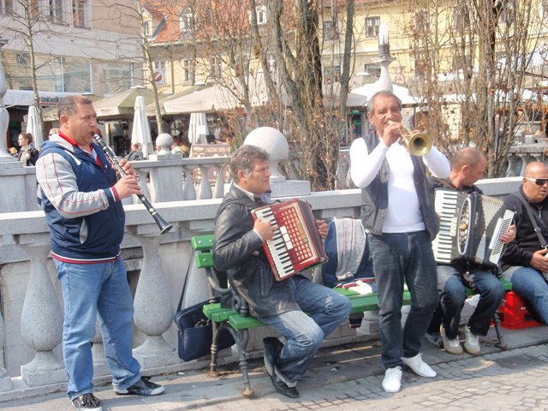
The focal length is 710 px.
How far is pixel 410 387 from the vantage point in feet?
15.8

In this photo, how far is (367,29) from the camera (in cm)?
1253

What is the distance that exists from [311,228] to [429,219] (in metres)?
0.81

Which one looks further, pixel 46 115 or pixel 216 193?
pixel 46 115

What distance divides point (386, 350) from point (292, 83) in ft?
14.0

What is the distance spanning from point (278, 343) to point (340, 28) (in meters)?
5.24

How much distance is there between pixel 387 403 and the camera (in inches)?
179

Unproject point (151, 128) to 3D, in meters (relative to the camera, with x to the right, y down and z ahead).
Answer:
(-5.58, -3.54, 32.25)

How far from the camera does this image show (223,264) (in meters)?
4.40

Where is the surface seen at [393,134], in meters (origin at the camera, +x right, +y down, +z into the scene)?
(0.75, -0.44, 4.41)

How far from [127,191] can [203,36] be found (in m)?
6.73

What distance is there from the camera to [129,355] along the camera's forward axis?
4484 millimetres

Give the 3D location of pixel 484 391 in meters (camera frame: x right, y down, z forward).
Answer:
(1.41, 1.25, 4.74)

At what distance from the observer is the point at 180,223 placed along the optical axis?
5055 mm

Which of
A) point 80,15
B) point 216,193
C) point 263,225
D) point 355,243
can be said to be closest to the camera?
point 263,225

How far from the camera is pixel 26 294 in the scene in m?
4.50

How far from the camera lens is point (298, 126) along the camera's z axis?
831cm

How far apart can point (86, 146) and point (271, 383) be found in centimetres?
199

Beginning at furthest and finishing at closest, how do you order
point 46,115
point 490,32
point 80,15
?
point 80,15 → point 46,115 → point 490,32

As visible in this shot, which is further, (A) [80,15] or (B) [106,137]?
(A) [80,15]

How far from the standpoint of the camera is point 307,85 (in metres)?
8.26

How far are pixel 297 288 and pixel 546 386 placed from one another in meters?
1.83

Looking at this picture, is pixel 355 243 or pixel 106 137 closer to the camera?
pixel 355 243
